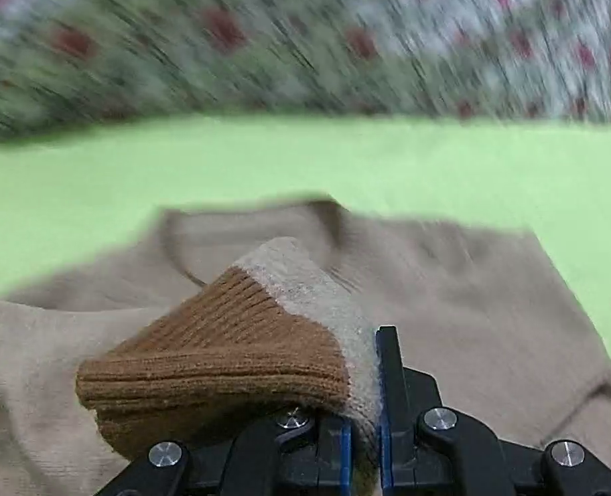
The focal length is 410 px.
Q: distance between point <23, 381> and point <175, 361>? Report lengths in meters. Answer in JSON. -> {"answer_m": 0.173}
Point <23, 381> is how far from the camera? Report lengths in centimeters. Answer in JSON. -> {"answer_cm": 19.0}
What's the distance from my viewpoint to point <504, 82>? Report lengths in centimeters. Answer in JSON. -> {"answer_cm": 49.7}
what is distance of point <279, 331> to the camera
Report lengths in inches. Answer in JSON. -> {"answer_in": 4.0}
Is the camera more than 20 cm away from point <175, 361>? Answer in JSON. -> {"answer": false}
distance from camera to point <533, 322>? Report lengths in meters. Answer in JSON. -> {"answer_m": 0.286}
